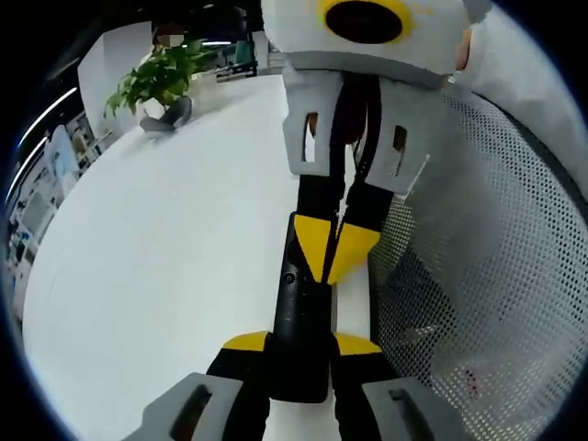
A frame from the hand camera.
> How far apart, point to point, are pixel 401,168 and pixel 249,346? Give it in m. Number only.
0.123
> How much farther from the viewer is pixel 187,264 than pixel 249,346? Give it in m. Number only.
0.077
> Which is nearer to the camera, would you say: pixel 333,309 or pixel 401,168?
pixel 401,168
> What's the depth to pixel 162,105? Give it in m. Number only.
0.368
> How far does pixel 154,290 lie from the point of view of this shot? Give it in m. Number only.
0.143
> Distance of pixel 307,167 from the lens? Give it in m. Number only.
0.103
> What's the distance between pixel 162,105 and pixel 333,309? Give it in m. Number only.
0.688
